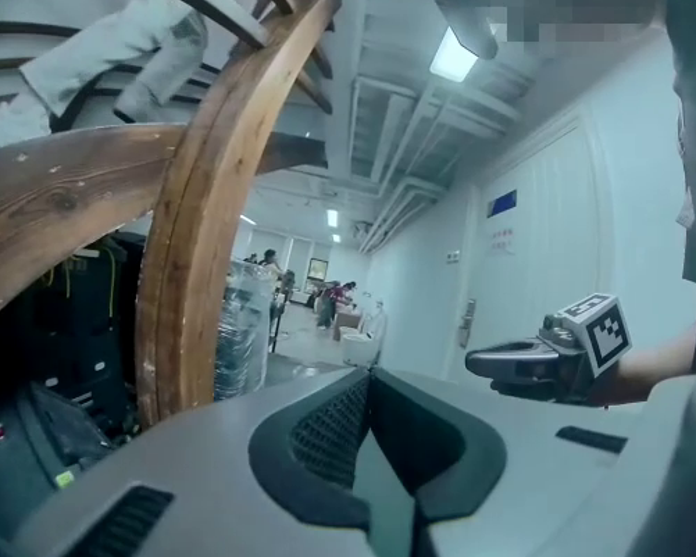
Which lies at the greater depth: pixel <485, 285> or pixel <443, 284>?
pixel <443, 284>
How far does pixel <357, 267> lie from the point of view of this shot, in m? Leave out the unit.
5.13
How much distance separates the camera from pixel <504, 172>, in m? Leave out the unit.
1.19
